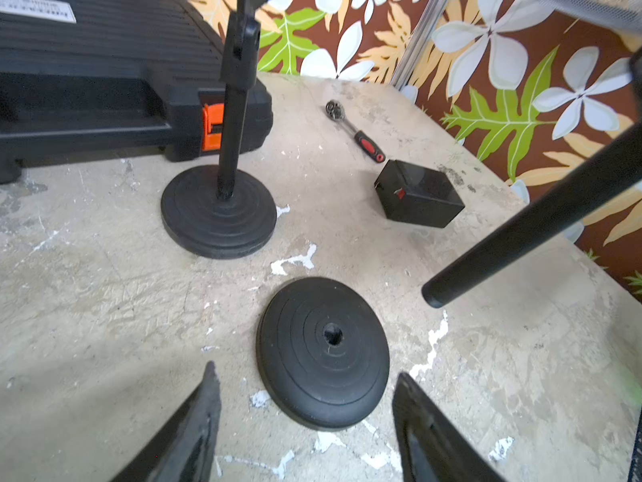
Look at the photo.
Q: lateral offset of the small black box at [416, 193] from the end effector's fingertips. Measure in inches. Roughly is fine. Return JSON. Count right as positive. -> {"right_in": 5}
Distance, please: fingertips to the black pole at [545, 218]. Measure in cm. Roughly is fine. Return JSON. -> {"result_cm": 12}
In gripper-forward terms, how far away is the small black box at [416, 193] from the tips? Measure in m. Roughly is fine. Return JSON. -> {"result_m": 0.27}
